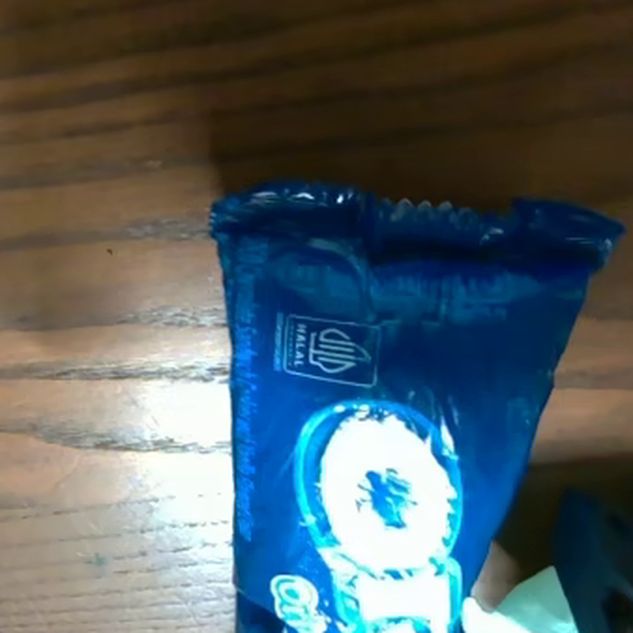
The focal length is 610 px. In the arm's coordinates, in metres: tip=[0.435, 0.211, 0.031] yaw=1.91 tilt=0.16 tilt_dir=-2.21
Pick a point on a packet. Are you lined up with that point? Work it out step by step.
Packet: pixel (388, 461)
Going straight down, the gripper lands at: (238, 488)
Gap right in the image ~ 0.025 m
Gap up in the image ~ 0.011 m
Image right, in the arm's axes = (cos(yaw), sin(yaw)) = (cos(1.91), sin(1.91)) = (-0.333, 0.943)
Image up, in the arm's axes = (-sin(yaw), cos(yaw)) = (-0.943, -0.333)
Move = gap right * image right + gap up * image up = 0.025 * (-0.333, 0.943) + 0.011 * (-0.943, -0.333) = (-0.019, 0.020) m
Goal = tip + move = (0.435, 0.211) + (-0.019, 0.020) = (0.416, 0.231) m
Length of the move = sqrt((-0.019)**2 + 0.020**2) = 0.028 m
Lined up (within 0.02 m)? 0.028 >= 0.02, so no
